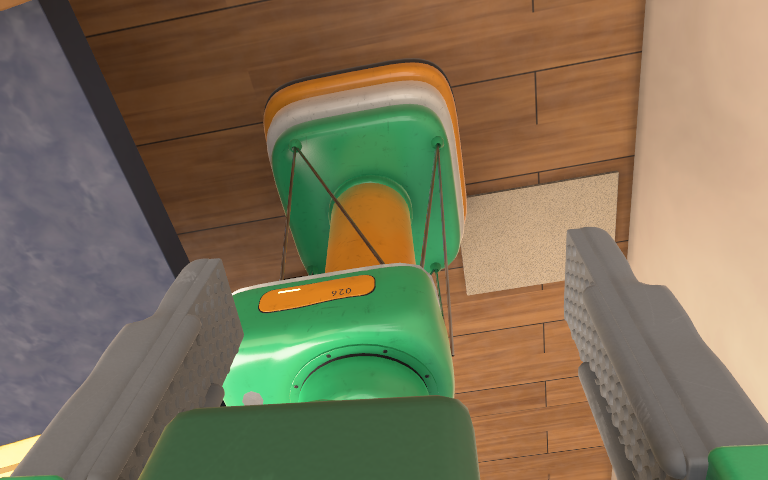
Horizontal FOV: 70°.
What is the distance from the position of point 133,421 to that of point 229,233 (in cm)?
155.1

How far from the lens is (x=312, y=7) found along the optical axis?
1.271m

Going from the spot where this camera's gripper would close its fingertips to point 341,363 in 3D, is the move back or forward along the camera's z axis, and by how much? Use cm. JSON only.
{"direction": "forward", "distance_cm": 50.4}

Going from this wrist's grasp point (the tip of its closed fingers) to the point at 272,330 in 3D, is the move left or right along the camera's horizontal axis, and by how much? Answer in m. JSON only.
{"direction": "left", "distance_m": 0.141}

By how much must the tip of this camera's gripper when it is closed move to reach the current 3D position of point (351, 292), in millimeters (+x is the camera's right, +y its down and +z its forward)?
(-44, 54, 549)

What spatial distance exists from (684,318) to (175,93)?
1.441 metres

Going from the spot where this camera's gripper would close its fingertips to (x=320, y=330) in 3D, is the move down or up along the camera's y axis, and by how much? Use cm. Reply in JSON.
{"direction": "down", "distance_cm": 9.6}

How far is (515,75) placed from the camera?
1368 millimetres

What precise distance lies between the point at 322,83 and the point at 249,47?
0.225 meters

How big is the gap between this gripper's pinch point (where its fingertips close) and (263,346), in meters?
0.555

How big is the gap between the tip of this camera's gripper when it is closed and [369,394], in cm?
49.1

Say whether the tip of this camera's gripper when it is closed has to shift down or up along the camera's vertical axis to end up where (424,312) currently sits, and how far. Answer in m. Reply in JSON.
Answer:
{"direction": "down", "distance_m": 0.076}

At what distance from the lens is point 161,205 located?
78.7 cm

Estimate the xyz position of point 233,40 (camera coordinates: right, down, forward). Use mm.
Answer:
(-356, -472, 1307)

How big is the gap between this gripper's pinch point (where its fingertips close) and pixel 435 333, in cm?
53.7

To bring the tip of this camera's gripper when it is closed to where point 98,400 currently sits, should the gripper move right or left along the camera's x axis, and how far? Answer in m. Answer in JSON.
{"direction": "left", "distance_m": 0.058}

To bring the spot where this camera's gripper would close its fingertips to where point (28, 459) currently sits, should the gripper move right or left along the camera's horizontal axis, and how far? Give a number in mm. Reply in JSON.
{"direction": "left", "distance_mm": 65}

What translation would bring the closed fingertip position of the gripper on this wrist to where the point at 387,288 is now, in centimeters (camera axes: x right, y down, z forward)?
(0.2, 4.9, 55.1)

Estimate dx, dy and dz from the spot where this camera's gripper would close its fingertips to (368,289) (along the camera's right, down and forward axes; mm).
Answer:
(-23, 50, 549)

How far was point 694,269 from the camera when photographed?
4.128 feet
